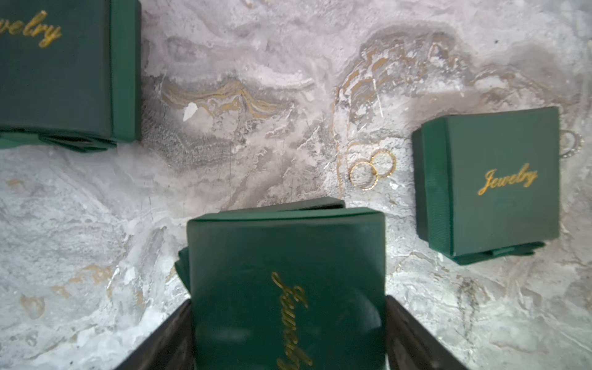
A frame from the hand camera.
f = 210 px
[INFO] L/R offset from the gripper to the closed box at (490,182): 12.7 cm to the right
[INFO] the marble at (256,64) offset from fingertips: 2.3 cm to the left, 9.5 cm up, 10.0 cm forward
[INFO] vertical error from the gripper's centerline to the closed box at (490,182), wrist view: 3.2 cm up
